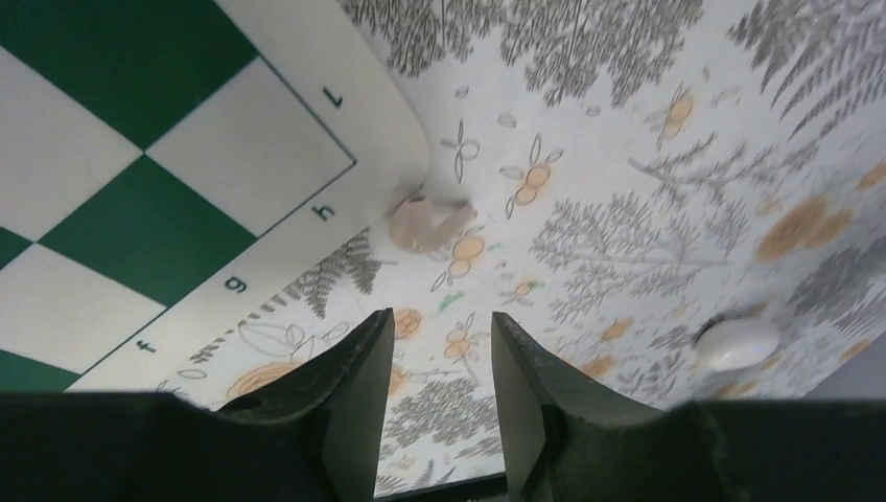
Lateral shift needed to align the end effector with the beige earbud? Reply in plain English. Answer: Around 8 mm left.
How far is the beige earbud in front of your fingers, counting only the gripper's forward direction? Reply in plain English. Answer: It's 25 mm.
